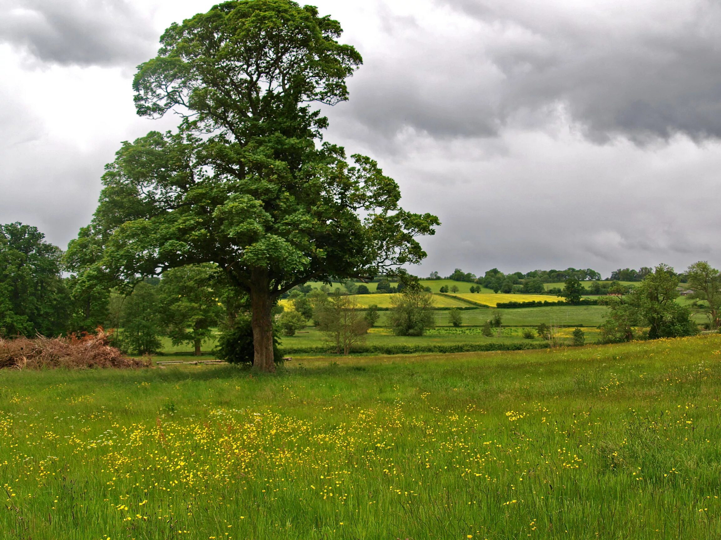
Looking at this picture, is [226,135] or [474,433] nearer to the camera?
[474,433]

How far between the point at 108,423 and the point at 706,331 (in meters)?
75.8

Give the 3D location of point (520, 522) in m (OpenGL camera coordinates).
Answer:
(1.66, -2.63, -4.65)

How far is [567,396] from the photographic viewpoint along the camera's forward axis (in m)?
12.6

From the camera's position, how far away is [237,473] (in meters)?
6.61

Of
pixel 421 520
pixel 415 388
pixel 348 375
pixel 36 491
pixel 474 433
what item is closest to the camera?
pixel 421 520

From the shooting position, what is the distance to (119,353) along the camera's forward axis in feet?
103

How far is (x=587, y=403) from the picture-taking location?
35.7 feet

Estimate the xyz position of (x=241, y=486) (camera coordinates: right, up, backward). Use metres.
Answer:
(-1.62, -2.93, -6.06)

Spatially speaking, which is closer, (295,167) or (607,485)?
(607,485)

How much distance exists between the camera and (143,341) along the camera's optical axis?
63.7 m

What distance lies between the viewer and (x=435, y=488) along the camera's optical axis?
18.5ft

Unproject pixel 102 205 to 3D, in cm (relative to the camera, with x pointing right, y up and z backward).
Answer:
(-1271, 318, -2203)

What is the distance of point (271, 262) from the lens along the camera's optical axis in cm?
1981

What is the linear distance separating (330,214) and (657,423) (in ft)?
52.0

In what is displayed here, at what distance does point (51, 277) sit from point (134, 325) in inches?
506

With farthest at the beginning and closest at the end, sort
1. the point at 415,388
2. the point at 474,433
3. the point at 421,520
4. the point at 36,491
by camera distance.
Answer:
1. the point at 415,388
2. the point at 474,433
3. the point at 36,491
4. the point at 421,520

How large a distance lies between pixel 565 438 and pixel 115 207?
72.7ft

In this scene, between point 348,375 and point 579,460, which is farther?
point 348,375

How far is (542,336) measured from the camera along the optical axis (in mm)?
77938

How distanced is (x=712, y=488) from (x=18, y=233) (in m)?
63.3

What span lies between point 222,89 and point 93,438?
19971 millimetres

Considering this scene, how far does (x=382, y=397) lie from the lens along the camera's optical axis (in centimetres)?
1430
